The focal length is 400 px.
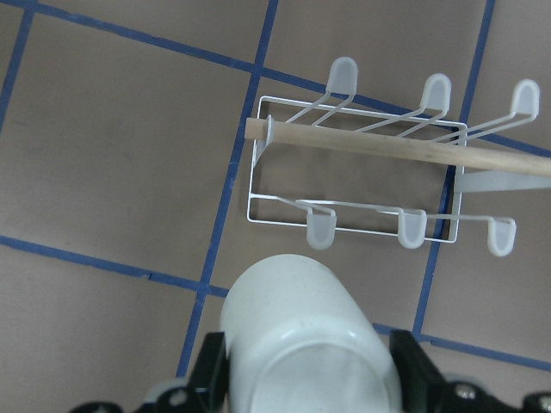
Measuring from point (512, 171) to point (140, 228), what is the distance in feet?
1.092

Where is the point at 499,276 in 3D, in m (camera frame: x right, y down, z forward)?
(0.246, 0.078, 0.442)

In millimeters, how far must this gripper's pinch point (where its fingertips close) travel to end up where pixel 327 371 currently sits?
30

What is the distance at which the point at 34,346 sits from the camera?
15.79 inches

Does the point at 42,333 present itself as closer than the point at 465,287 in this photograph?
Yes

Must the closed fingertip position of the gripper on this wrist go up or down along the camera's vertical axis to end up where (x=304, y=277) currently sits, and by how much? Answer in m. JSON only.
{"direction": "up", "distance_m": 0.027}

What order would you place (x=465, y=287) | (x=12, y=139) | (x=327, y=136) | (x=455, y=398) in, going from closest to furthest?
1. (x=455, y=398)
2. (x=327, y=136)
3. (x=12, y=139)
4. (x=465, y=287)

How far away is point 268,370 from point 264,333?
0.46 inches

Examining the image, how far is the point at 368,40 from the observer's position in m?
0.430

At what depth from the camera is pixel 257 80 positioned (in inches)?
16.53

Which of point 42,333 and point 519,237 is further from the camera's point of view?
point 519,237

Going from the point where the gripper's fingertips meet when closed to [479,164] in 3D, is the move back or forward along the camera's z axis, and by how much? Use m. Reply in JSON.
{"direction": "forward", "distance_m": 0.101}

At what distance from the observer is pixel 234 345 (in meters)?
0.144

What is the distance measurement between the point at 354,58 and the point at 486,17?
15.8 cm

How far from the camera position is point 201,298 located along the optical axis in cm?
41.6

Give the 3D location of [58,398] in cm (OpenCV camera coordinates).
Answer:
(-22.2, 19.5, 40.3)

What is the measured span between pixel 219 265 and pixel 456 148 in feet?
0.842

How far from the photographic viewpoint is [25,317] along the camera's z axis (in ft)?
1.313

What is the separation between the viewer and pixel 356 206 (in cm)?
42.8

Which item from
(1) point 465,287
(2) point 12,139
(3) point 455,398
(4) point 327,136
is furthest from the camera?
(1) point 465,287

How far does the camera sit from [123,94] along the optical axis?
1.340 ft

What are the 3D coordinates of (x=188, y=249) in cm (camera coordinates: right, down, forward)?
(-9.1, 4.5, 41.5)

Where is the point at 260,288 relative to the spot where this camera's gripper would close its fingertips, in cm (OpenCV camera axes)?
(-1.9, -2.3, 0.9)

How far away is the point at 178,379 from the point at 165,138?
24.8 centimetres

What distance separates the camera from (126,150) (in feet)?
1.342

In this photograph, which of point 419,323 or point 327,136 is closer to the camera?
point 327,136

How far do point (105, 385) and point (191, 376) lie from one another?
34.9 cm
